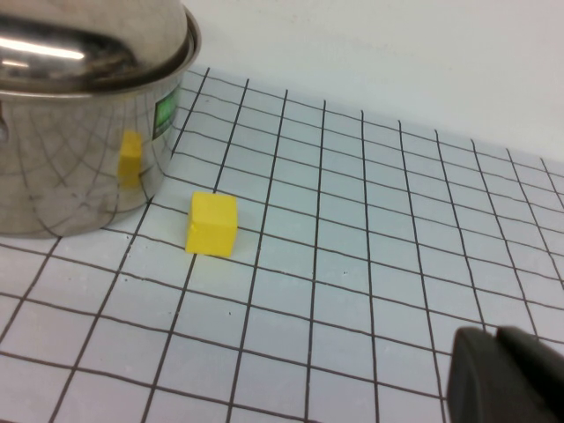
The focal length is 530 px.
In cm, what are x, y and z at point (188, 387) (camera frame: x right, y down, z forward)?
(-6.1, 10.9, 35.6)

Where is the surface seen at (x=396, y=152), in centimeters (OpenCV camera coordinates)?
(14.2, -8.6, 65.6)

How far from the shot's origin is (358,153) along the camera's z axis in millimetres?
632

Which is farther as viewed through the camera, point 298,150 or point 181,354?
point 298,150

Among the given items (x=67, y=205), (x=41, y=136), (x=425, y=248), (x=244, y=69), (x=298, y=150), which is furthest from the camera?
(x=244, y=69)

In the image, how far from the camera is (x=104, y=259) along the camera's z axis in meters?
0.416

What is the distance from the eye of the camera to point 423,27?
25.80 inches

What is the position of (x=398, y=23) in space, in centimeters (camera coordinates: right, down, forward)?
(14.3, -24.2, 65.3)

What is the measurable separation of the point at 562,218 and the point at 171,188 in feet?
1.523

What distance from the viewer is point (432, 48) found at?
673mm

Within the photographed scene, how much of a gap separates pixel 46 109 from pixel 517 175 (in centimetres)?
58.0

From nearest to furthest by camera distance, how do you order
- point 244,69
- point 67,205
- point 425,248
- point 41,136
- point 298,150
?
point 41,136, point 67,205, point 425,248, point 298,150, point 244,69

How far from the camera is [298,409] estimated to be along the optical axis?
1.197 ft

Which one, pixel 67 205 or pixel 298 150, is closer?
pixel 67 205

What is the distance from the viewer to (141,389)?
13.65 inches

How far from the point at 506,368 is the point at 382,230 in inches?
17.57

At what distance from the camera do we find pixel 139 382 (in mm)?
350

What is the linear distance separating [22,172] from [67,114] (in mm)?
57

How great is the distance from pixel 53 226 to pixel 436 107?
521 millimetres

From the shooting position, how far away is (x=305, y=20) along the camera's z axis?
0.654 metres

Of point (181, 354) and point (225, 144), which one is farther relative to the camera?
point (225, 144)

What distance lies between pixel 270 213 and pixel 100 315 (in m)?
0.190

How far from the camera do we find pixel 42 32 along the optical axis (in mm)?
325
